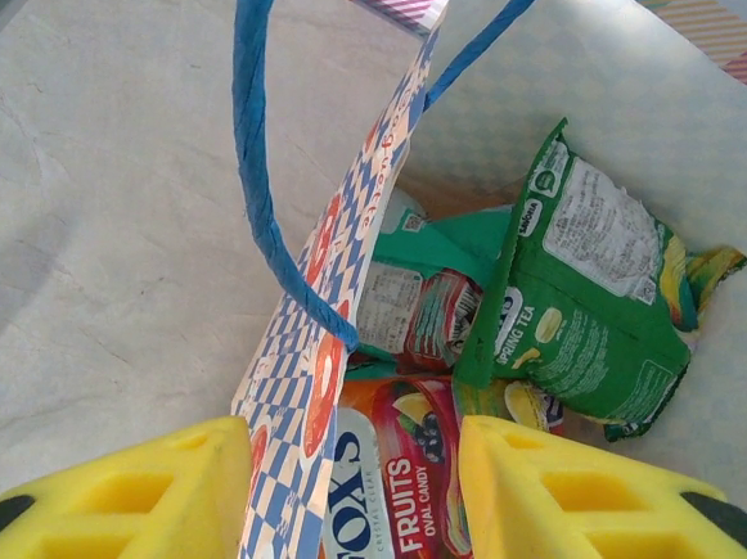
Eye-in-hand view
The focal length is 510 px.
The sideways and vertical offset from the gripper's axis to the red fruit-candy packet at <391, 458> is 19 mm right and 125 mm down.
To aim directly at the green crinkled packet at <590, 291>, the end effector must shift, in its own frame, down.
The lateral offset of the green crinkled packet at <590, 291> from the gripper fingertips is 120 mm right.
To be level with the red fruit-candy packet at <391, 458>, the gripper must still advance 108 mm.
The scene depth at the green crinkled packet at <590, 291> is 253 mm.
